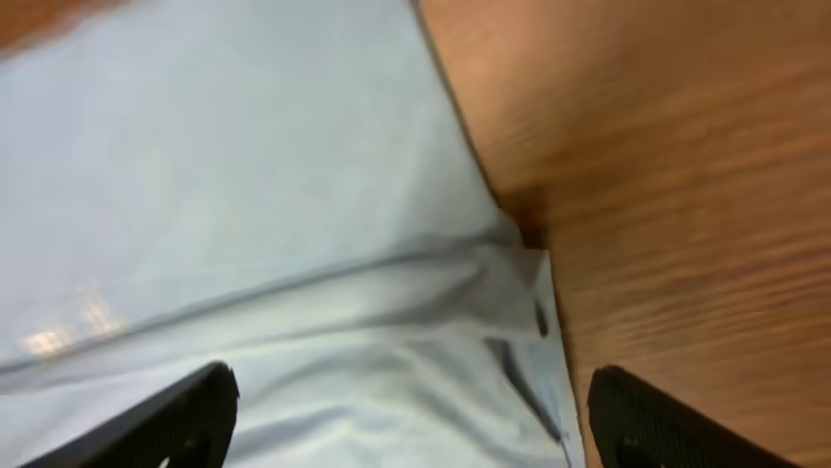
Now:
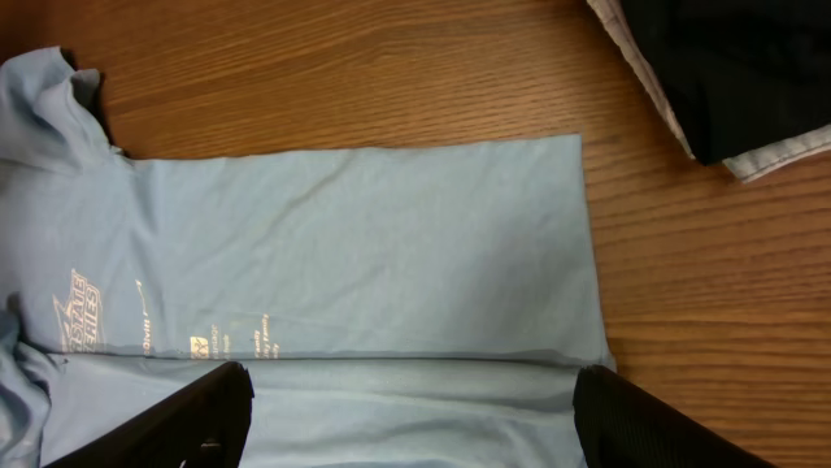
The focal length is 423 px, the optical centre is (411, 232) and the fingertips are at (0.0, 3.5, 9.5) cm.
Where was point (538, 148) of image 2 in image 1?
out of view
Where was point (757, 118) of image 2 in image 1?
out of view
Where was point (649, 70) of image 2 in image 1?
out of view
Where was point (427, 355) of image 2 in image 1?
[281, 283]
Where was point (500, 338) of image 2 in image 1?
[359, 236]
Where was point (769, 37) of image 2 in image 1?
out of view
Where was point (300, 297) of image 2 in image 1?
[113, 252]
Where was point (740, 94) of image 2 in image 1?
out of view
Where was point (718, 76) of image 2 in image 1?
out of view
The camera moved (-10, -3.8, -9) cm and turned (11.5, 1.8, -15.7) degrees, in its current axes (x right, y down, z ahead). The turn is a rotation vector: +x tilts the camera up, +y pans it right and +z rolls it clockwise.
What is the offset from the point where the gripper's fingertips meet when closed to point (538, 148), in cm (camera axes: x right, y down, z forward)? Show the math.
Match in image 1: out of view, so can't triangulate
Depth by eye ≈ 28.3 cm
Right of the camera = (x - centre x) * depth / focal length = (538 - 411) * 28.3 / 423 = 8.5 cm
Down from the camera = (y - centre y) * depth / focal length = (148 - 232) * 28.3 / 423 = -5.6 cm
Offset = (right, down, depth) - fingertips = (8.5, -5.6, 28.3) - (0.0, 3.5, 9.5) = (8.5, -9.1, 18.8) cm
Is that point where the fingertips would close? no
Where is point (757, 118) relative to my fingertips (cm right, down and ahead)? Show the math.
Match in image 1: out of view, so can't triangulate
Depth by eye ≈ 17.7 cm
Right of the camera ≈ 14.7 cm
Down from the camera ≈ -4.8 cm
Offset = (right, down, depth) - fingertips = (14.7, -4.8, 17.7) - (0.0, 3.5, 9.5) = (14.7, -8.3, 8.2) cm
Is that point where the fingertips would close? no
